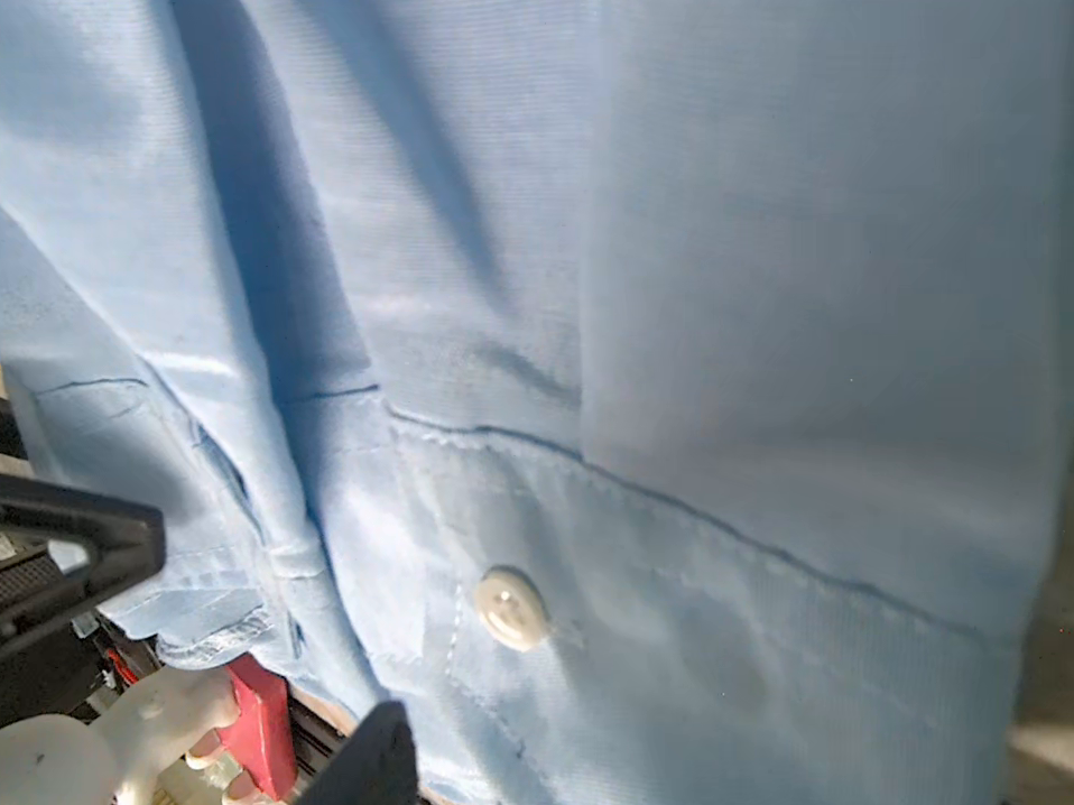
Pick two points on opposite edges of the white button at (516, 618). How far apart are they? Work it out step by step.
Physical size ≈ 1.2 cm
Edge pixels: (486, 572), (537, 649)
Size in the image = √((537 − 486)² + (649 − 572)²) = 92 px
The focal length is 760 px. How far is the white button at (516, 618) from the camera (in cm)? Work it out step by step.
Distance from the camera = focal length × physical size ÷ size in the image = 760 × 1.2 ÷ 92 = 9.9 cm
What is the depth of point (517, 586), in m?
0.103
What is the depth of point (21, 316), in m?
0.167
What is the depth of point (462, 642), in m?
0.120
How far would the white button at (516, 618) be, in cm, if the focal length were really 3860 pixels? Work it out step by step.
Distance from the camera = focal length × physical size ÷ size in the image = 3860 × 1.2 ÷ 92 = 50.3 cm
